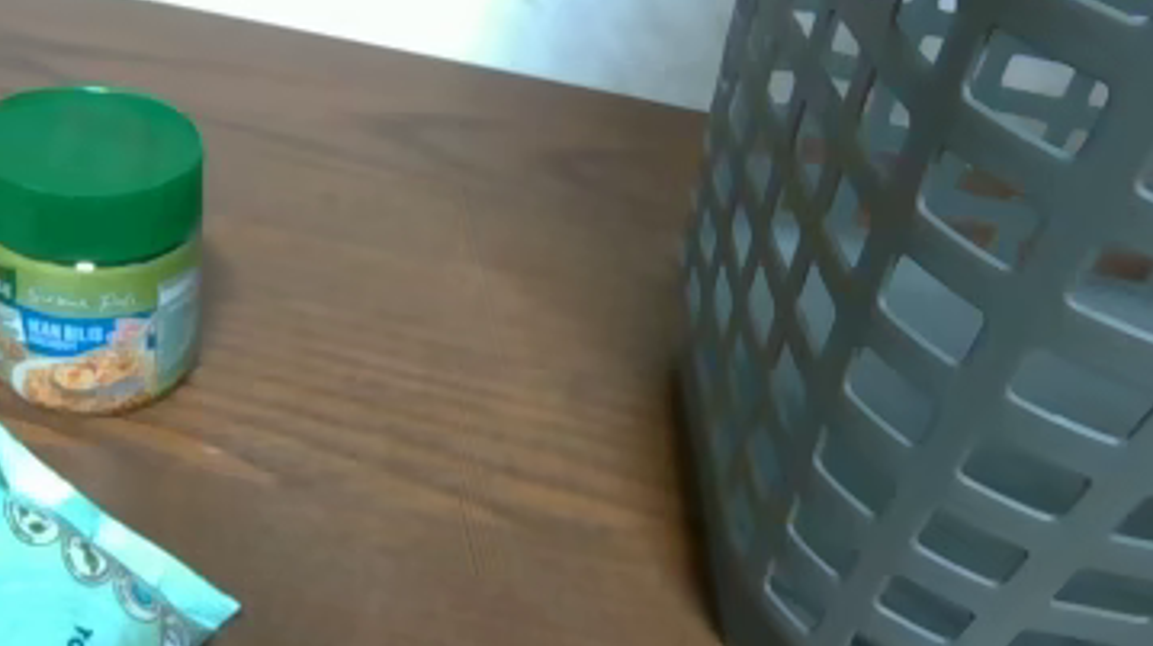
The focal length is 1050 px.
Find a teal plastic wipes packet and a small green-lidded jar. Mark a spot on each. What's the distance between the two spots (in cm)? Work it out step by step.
Teal plastic wipes packet: pixel (69, 615), depth ≈ 22.4 cm
Small green-lidded jar: pixel (85, 152), depth ≈ 29.7 cm
Gap across the image ≈ 11.5 cm
Depth gap = 29.7 - 22.4 = 7.3 cm
Total distance = √(gap across the image² + depth gap²) = √(11.5² + 7.3²) = 13.6 cm
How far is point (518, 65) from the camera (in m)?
0.611
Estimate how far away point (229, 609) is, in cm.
27.9
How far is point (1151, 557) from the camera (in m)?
0.207
